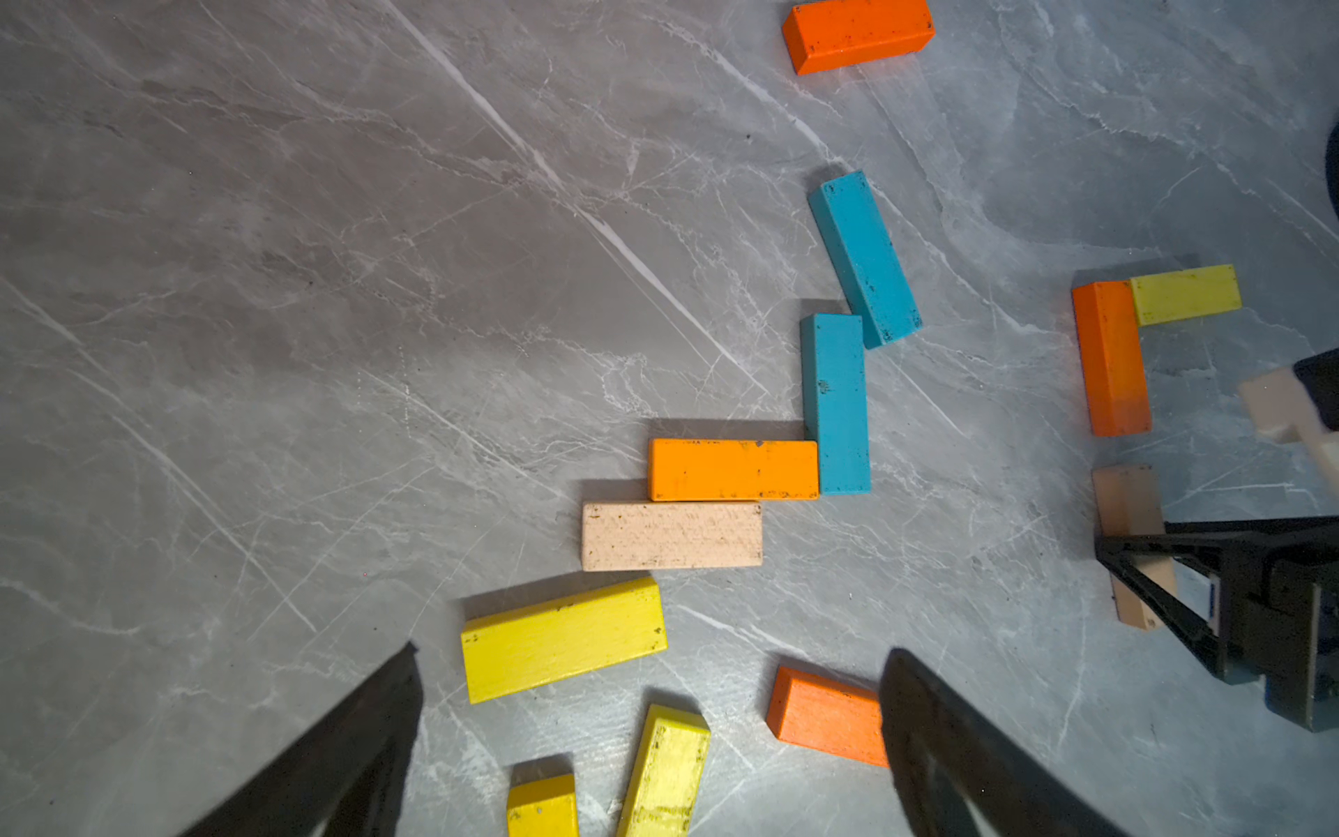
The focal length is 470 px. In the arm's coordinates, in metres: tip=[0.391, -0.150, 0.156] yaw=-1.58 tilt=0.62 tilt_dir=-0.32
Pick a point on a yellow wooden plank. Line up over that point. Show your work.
Yellow wooden plank: pixel (541, 803)
Where the gripper would land: (599, 562)
Offset right in the picture: about -0.024 m
Offset up in the picture: about -0.094 m
Picture right, in the arm's axes = (cos(yaw), sin(yaw)) = (cos(-1.58), sin(-1.58)) = (-0.009, -1.000)
Picture up, in the arm's axes = (-sin(yaw), cos(yaw)) = (1.000, -0.009)
Move = offset right * picture right + offset up * picture up = -0.024 * (-0.009, -1.000) + (-0.094) * (1.000, -0.009) = (-0.094, 0.025) m
Target = tip + move = (0.391, -0.150) + (-0.094, 0.025) = (0.297, -0.125) m
Distance to move = sqrt((-0.094)^2 + 0.025^2) = 0.097 m
Lined up before the move (within 0.02 m)? 0.097 >= 0.02, so no
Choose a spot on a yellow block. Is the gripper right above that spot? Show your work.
Yellow block: pixel (532, 646)
Where the gripper would land: (599, 562)
Offset right in the picture: about -0.029 m
Offset up in the picture: about -0.032 m
Picture right, in the arm's axes = (cos(yaw), sin(yaw)) = (cos(-1.58), sin(-1.58)) = (-0.009, -1.000)
Picture up, in the arm's axes = (-sin(yaw), cos(yaw)) = (1.000, -0.009)
Move = offset right * picture right + offset up * picture up = -0.029 * (-0.009, -1.000) + (-0.032) * (1.000, -0.009) = (-0.032, 0.029) m
Target = tip + move = (0.391, -0.150) + (-0.032, 0.029) = (0.359, -0.121) m
Distance to move = sqrt((-0.032)^2 + 0.029^2) = 0.043 m
Lined up (within 0.02 m)? 0.043 >= 0.02, so no
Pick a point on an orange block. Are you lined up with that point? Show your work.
Orange block: pixel (1104, 300)
Where the gripper would land: (599, 562)
Offset right in the picture: about 0.308 m
Offset up in the picture: about 0.134 m
Picture right, in the arm's axes = (cos(yaw), sin(yaw)) = (cos(-1.58), sin(-1.58)) = (-0.009, -1.000)
Picture up, in the arm's axes = (-sin(yaw), cos(yaw)) = (1.000, -0.009)
Move = offset right * picture right + offset up * picture up = 0.308 * (-0.009, -1.000) + 0.134 * (1.000, -0.009) = (0.131, -0.309) m
Target = tip + move = (0.391, -0.150) + (0.131, -0.309) = (0.522, -0.459) m
Distance to move = sqrt(0.131^2 + (-0.309)^2) = 0.336 m
Lined up (within 0.02 m)? 0.336 >= 0.02, so no
